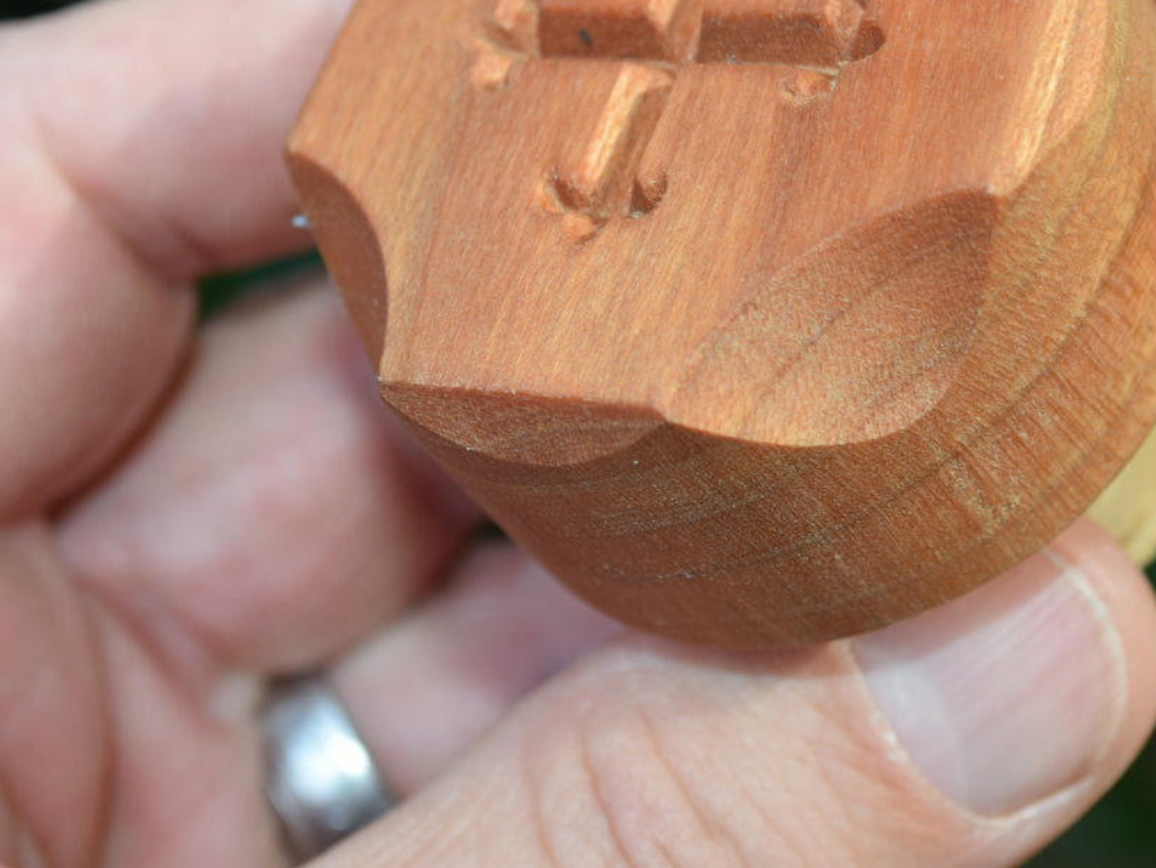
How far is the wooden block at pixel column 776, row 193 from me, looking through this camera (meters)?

Approximately 0.144 m.

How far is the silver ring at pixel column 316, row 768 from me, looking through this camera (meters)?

Approximately 0.193 m.

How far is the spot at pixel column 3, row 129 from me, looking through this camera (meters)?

Approximately 0.182 m.

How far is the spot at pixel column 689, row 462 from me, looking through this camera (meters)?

Approximately 0.140 m.

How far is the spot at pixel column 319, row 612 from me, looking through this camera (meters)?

Approximately 0.200 m.

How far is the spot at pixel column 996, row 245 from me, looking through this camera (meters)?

Approximately 0.139 m.

